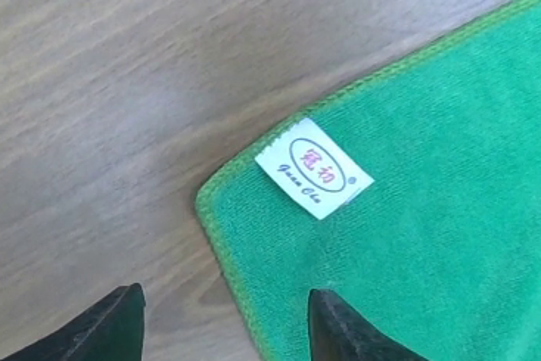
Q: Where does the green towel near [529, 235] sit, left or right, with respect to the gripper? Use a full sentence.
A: To bring the tool in line with the green towel near [529, 235], nudge it right.
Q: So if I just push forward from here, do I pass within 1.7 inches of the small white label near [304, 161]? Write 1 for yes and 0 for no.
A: 1
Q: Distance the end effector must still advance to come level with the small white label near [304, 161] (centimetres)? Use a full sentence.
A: Along the tool axis, the small white label near [304, 161] sits beyond the tool tip by 7.1 centimetres.
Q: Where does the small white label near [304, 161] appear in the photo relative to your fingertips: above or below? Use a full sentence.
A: In the photo, the small white label near [304, 161] is above the fingertips.
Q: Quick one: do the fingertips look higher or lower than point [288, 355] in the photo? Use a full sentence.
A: In the photo, the fingertips appear higher than point [288, 355].
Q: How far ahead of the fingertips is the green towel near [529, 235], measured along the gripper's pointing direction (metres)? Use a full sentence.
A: For the fingertips to be even with the green towel near [529, 235], the arm must advance 0.058 metres.
